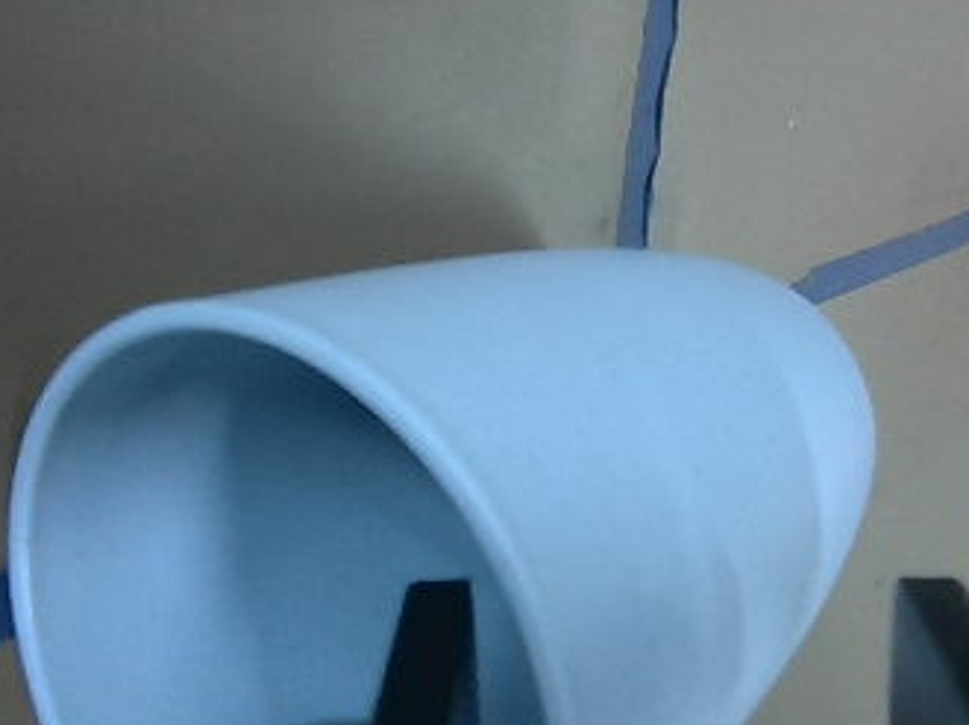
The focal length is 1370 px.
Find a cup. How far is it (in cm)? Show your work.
Position in the image: (612, 435)
Edge pixels: (61, 365), (765, 689)
Span in the image = √((765 − 61)² + (689 − 365)²) = 775 px
True span ≈ 8.7 cm
Depth = focal length × true span ÷ span in the image = 1370 × 8.7 ÷ 775 = 15.4 cm
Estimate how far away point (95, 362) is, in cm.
14.5
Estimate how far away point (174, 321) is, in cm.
13.7
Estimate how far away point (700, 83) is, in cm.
24.6
